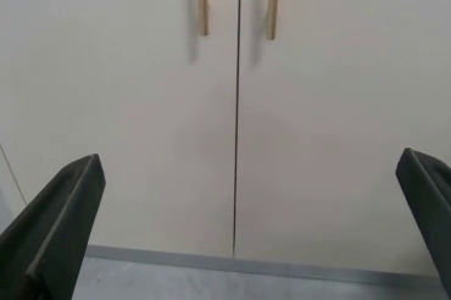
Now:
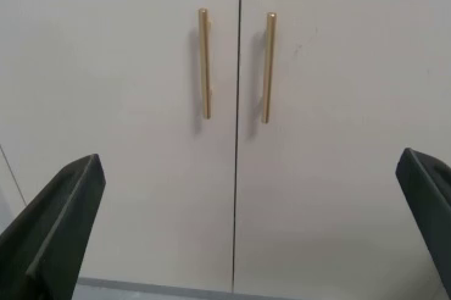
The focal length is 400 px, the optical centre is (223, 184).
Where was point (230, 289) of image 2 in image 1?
[231, 254]
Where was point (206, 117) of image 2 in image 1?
[203, 35]
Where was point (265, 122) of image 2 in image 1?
[271, 39]
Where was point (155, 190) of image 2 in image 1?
[147, 134]
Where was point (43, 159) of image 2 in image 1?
[21, 96]
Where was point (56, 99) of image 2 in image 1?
[34, 19]
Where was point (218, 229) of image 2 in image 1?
[218, 181]
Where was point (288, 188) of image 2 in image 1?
[295, 128]
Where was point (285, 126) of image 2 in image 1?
[293, 49]
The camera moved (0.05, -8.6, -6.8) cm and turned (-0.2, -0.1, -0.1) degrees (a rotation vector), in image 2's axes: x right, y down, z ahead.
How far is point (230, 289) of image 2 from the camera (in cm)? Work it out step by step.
In image 1: (231, 254)
Lens distortion: small
Without the rotation = (231, 254) rotated by (0.2, 0.1, 0.1) degrees = (232, 253)
Parallax in y = 253 - 289 = -36 px
Pixels from centre = 253 - 184 = 69 px
Depth = (focal length × move down - pixels from centre × move ahead) / parallax = (400 × (-8.6) - 69 × (-6.8)) / (-36) = (-3440 - (-469.2)) / (-36) = -2970.8 / (-36) = 82.5 cm
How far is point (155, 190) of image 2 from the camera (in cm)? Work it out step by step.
In image 1: (147, 134)
Lens distortion: small
Without the rotation = (147, 134) rotated by (0.2, 0.1, 0.1) degrees = (148, 132)
Parallax in y = 132 - 190 = -58 px
Pixels from centre = 132 - 184 = -52 px
Depth = (focal length × move down - pixels from centre × move ahead) / parallax = (400 × (-8.6) - (-52) × (-6.8)) / (-58) = (-3440 - 353.6) / (-58) = -3793.6 / (-58) = 65.4 cm
